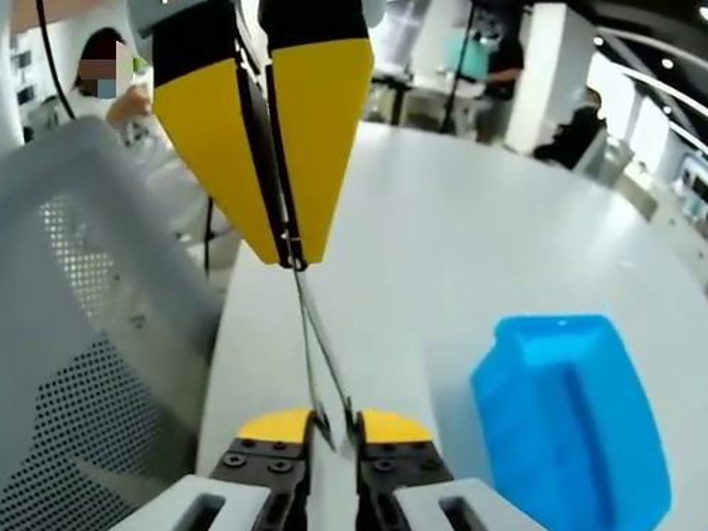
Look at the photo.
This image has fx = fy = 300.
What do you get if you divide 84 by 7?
Dividing 84 by 7 gives 12.
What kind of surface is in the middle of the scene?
A smooth white tabletop
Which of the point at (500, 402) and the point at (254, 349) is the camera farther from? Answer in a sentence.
Of the point at (500, 402) and the point at (254, 349), the one farther from the camera is the point at (254, 349).
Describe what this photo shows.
Two pairs of yellow and black gripper jaws, one at the top and one at the bottom, meet over a white table with a thin metallic item between them. A bright blue plastic container sits on the right, and a pale perforated object is on the left. People and furniture can be seen in the bright room behind.
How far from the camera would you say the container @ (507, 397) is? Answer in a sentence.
The container @ (507, 397) appears at a camera distance of 14.0 cm.
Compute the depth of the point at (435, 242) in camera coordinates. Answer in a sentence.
The camera sees the point at (435, 242) at a depth of 30.1 cm.
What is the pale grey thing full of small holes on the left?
A perforated plastic basket or chair back
